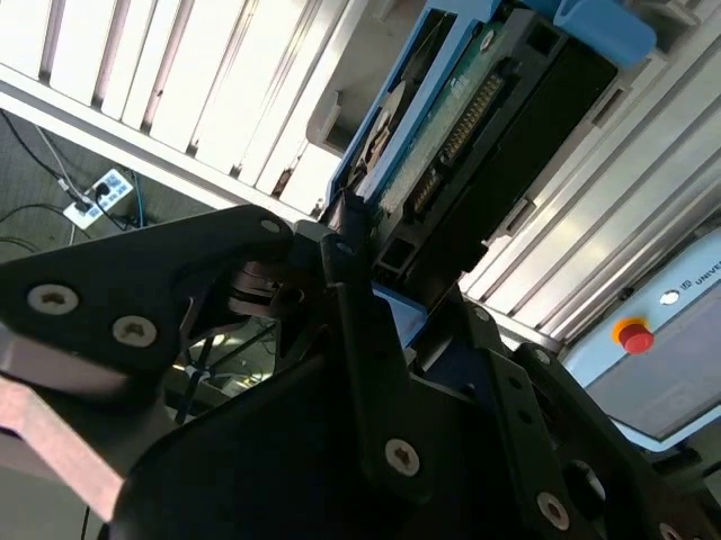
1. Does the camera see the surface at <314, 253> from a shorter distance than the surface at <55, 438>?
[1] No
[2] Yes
1
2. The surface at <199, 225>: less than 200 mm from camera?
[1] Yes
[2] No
1
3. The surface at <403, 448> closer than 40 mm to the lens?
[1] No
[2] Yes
1
